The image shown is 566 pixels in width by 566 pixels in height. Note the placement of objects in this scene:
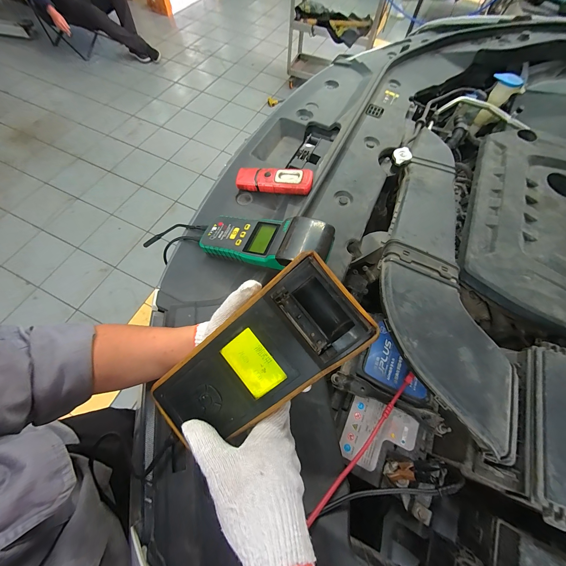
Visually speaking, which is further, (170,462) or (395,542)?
(395,542)

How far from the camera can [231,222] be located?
450mm

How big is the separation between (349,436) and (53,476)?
1.212 feet

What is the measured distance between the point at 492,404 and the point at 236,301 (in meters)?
0.37

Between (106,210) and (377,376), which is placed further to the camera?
(106,210)

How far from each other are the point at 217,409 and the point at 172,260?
1.032 ft

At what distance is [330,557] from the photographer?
255 millimetres

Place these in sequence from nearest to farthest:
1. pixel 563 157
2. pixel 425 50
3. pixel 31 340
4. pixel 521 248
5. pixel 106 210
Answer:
pixel 31 340 < pixel 521 248 < pixel 563 157 < pixel 425 50 < pixel 106 210

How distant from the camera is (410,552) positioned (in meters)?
0.45

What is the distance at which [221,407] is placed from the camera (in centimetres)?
25.7

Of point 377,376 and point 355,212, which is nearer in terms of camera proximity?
point 377,376

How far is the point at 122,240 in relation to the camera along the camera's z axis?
5.487 ft

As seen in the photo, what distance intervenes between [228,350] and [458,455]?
451 millimetres

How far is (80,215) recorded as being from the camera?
174.3cm

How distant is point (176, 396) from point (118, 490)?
0.949 feet

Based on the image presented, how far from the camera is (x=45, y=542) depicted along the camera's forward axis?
0.772 ft

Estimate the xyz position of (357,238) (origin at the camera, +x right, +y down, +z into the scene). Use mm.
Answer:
(150, -90, 492)

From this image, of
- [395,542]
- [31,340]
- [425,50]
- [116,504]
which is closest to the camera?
[31,340]

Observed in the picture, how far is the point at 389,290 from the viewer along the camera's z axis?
1.314ft

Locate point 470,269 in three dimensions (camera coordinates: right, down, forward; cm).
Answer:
(38.7, -2.7, 50.3)

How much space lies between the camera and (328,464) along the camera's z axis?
0.32 metres

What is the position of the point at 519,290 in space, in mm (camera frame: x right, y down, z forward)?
(457, 15, 470)

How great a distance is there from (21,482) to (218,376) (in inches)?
7.03
